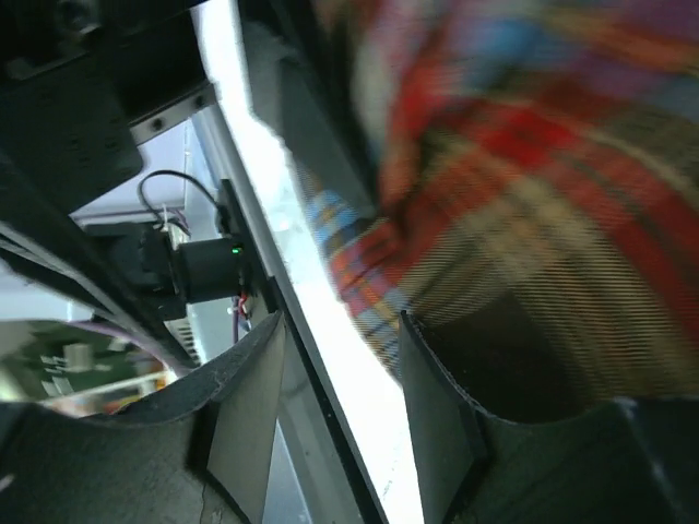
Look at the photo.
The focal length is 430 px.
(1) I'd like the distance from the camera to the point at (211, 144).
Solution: 540 mm
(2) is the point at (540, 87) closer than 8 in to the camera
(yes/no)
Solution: Yes
